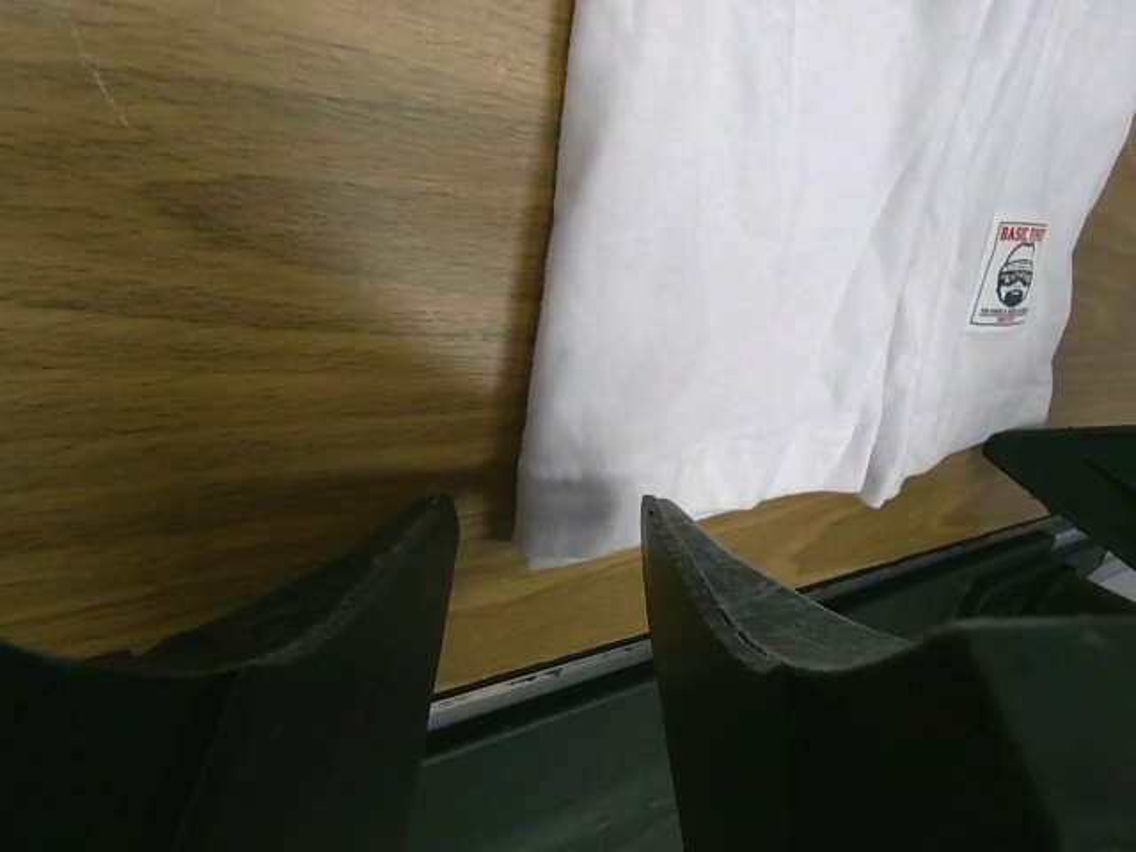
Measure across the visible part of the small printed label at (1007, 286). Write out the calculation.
Real size ≈ 3.6 cm
Endpoints: (997, 327), (1025, 222)
Size in pixels = sqrt((1025 - 997)^2 + (327 - 222)^2) = 109 px
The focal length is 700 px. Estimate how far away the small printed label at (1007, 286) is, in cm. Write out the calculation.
Depth = focal length * real size / size in pixels = 700 * 3.6 / 109 = 23.1 cm
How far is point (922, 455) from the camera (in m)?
0.248
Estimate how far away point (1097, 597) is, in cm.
39.7
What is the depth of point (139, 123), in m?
0.095
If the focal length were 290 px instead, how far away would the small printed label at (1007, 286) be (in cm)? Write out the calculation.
Depth = focal length * real size / size in pixels = 290 * 3.6 / 109 = 9.6 cm
